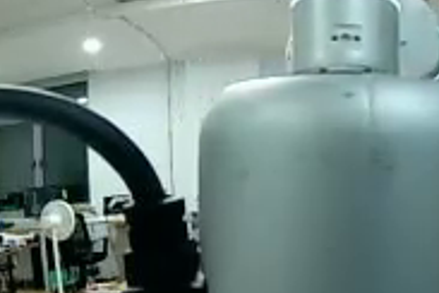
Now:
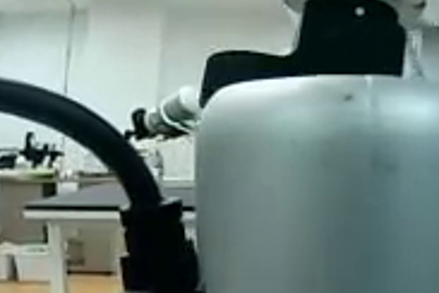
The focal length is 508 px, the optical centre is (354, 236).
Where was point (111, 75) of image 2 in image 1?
hidden
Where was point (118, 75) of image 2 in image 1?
hidden
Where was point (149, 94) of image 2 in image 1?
hidden
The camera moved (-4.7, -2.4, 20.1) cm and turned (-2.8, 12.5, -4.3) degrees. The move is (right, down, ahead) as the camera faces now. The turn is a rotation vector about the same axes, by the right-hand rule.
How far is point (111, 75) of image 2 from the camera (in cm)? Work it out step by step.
Match in image 1: hidden, so can't triangulate
Estimated depth ≈ 446.3 cm
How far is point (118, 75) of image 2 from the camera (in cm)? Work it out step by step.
Match in image 1: hidden, so can't triangulate
Estimated depth ≈ 448.2 cm
